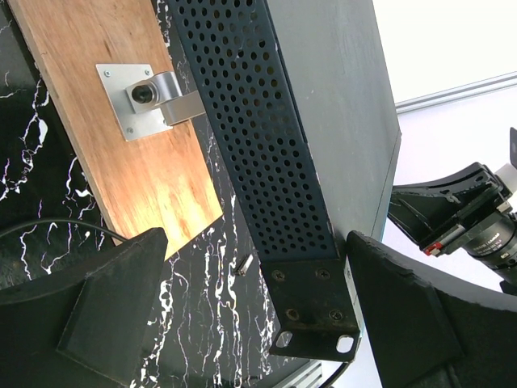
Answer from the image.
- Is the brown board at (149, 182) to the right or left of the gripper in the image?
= left
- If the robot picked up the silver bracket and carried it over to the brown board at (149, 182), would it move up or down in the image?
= down
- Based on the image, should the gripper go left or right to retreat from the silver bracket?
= right
